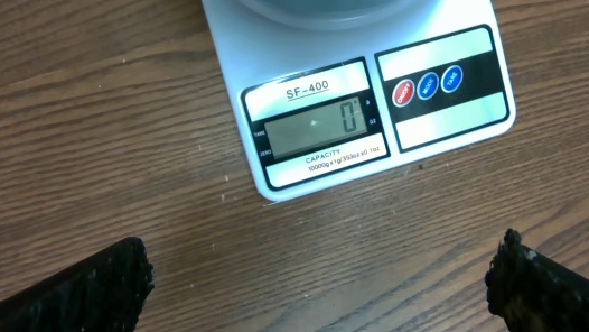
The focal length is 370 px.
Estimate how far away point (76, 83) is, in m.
0.200
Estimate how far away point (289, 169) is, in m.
0.193
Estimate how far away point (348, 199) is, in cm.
21.1
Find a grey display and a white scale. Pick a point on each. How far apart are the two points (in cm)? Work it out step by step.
Grey display: at (325, 125), depth ≈ 19.5 cm
White scale: at (363, 98), depth ≈ 19.6 cm
Difference across the image ≈ 2.5 cm
Depth difference = 19.6 - 19.5 = 0.1 cm
Straight-line distance = sqrt(difference across the image^2 + depth difference^2) = sqrt(2.5^2 + 0.1^2) = 2.5 cm
